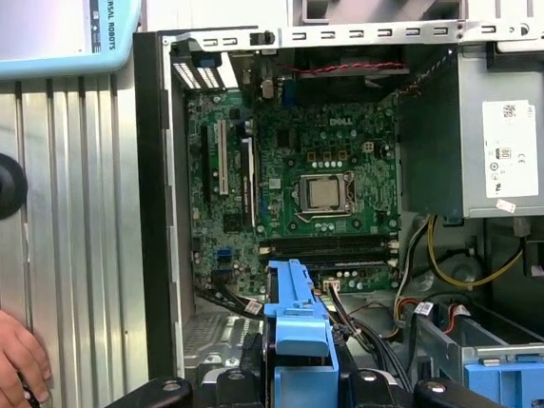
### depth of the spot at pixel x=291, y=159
446 mm.

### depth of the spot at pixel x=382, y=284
449 mm.

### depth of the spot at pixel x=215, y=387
111 mm.

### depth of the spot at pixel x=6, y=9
430 mm.

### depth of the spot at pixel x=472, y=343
369 mm.

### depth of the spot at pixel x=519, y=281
384 mm.

